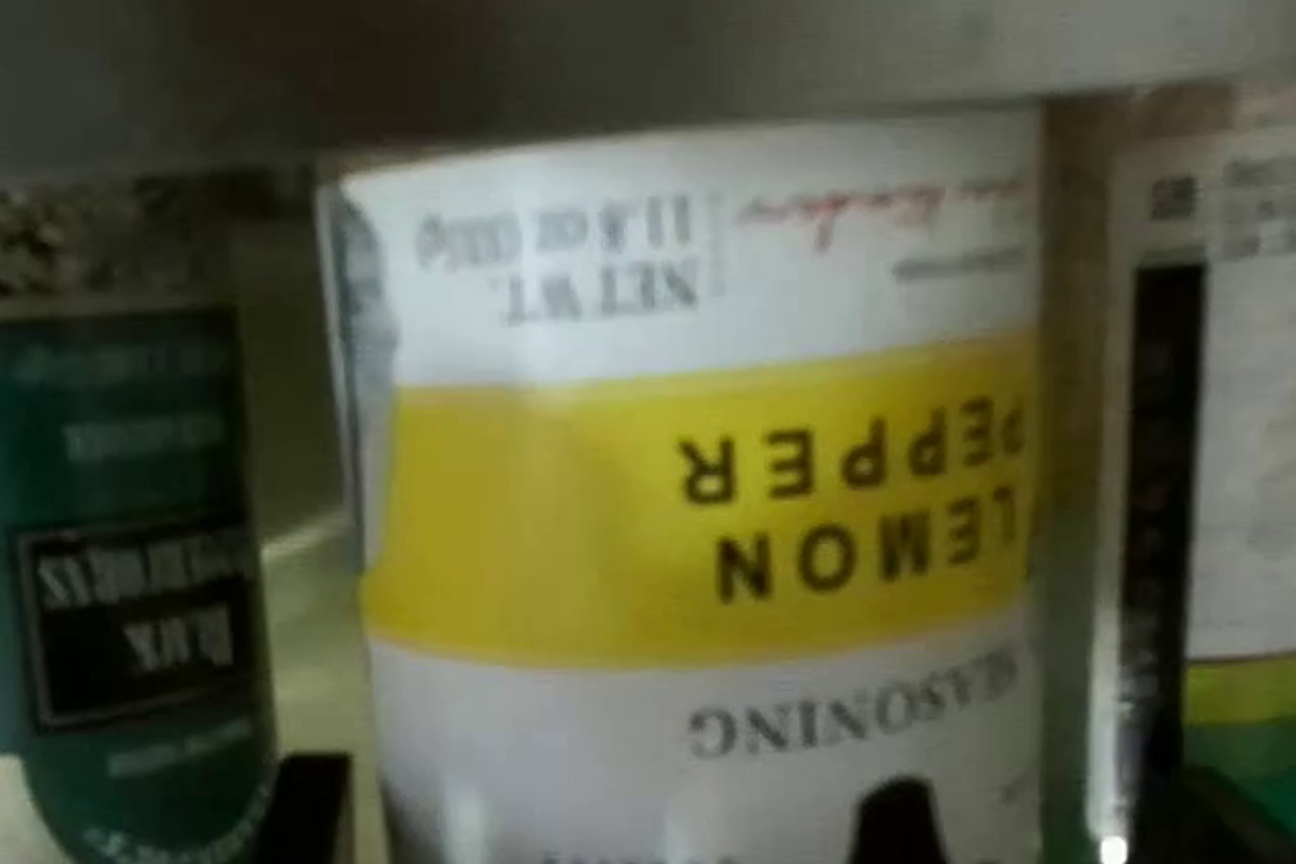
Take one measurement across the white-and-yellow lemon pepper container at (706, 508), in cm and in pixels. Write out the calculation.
True size: about 6.1 cm
Opposite edges: (370, 667), (1037, 625)
Size in pixels = sqrt((1037 - 370)^2 + (667 - 625)^2) = 668 px
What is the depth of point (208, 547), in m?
0.140
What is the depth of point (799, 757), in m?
0.124
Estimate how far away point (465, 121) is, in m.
0.105
